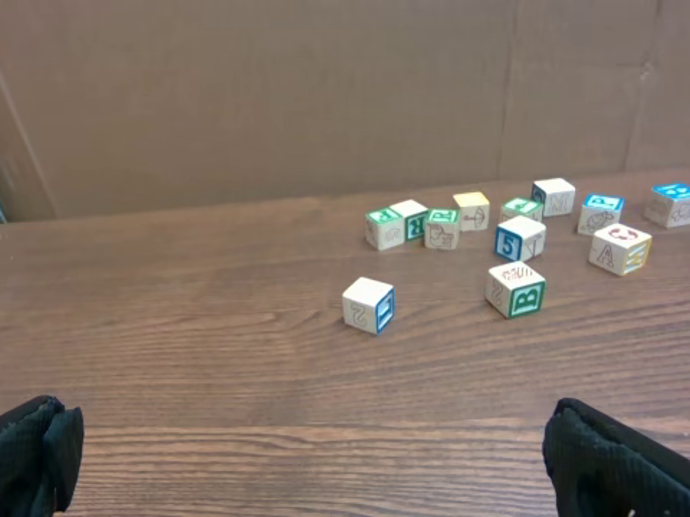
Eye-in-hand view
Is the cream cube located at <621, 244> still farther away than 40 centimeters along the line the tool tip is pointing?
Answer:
nope
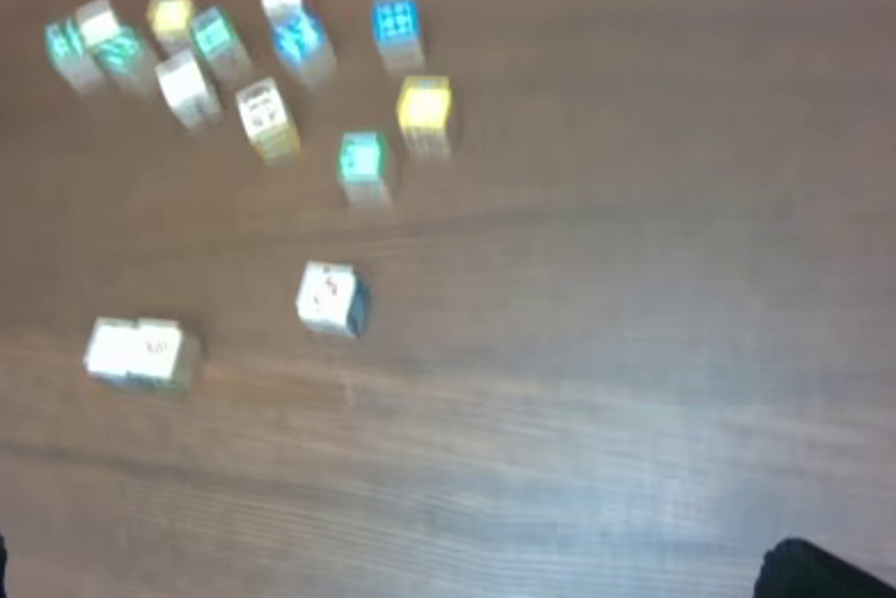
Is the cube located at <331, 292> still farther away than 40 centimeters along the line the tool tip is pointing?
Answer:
nope
